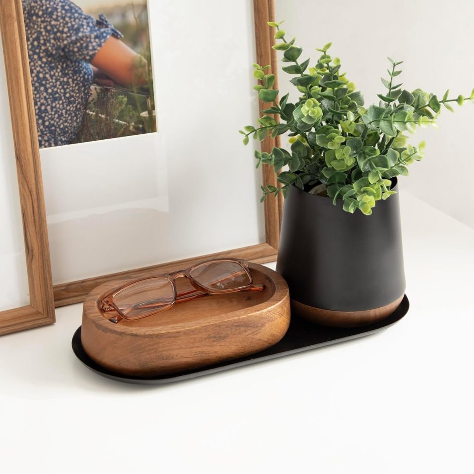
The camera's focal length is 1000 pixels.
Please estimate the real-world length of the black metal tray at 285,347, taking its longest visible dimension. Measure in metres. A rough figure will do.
0.28 m
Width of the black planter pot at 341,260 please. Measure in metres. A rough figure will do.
0.12 m
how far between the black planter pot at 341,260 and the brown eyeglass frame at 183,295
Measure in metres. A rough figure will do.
0.14 m
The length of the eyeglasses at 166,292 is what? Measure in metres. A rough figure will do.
0.13 m
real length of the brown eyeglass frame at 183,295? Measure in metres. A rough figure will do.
0.13 m
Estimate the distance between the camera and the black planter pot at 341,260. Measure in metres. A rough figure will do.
0.85 m
